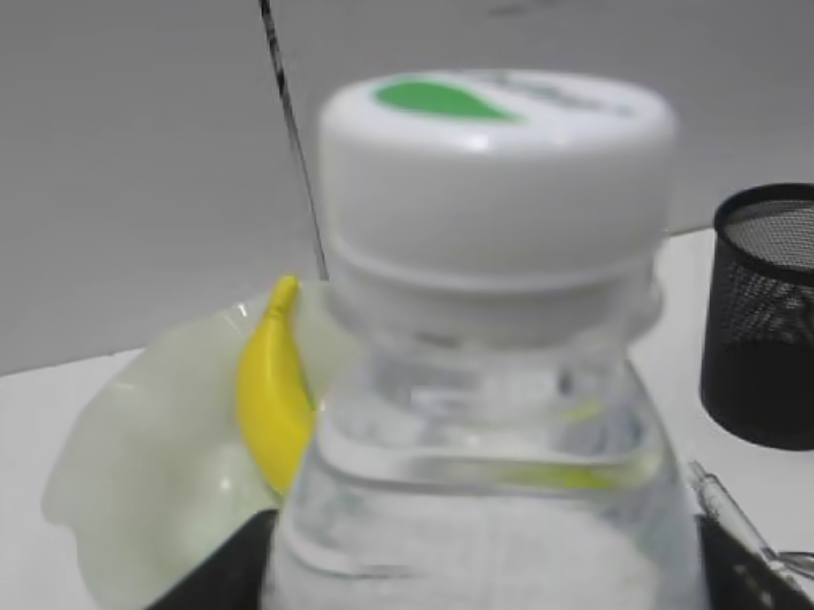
If someone looks at a mirrored copy of this photo, which side, left or right, should they search for the banana?
right

If a wipe transition reveals the image starting from the left edge, is the gripper revealed before or after the banana?
after

